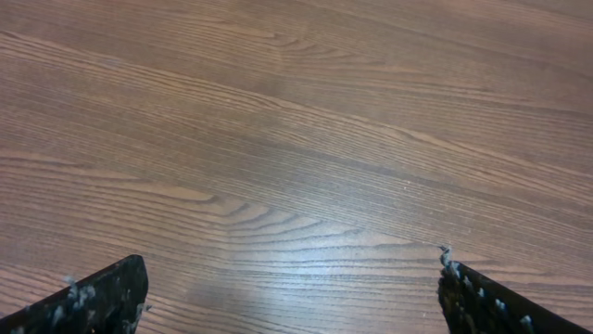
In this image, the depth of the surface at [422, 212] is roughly 0.392 m.
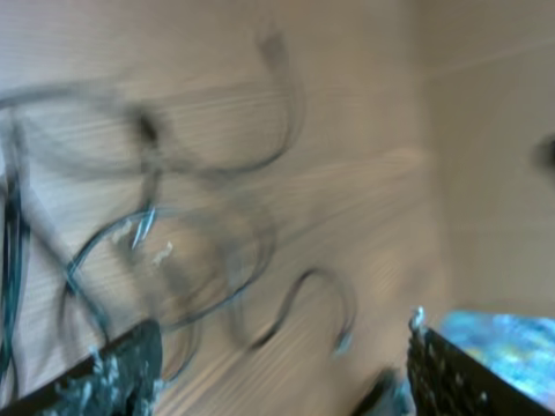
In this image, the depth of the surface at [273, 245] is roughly 0.455 m.
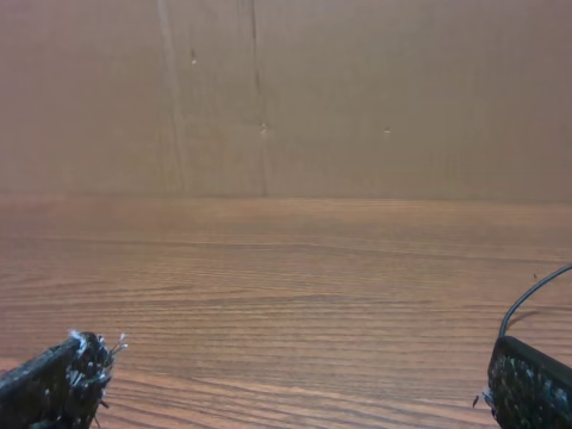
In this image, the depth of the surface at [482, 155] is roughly 0.561 m.
